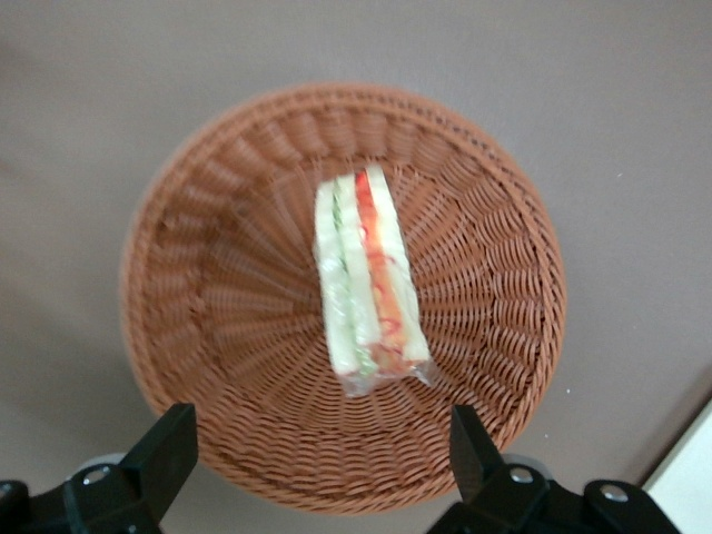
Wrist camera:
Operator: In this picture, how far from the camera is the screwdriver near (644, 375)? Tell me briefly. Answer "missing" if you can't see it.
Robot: missing
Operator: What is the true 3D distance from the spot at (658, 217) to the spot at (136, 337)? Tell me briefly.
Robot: They're about 0.382m apart.
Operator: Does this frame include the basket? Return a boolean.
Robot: true
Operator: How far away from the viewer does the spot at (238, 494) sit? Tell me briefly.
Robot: The spot at (238, 494) sits about 0.374m away.
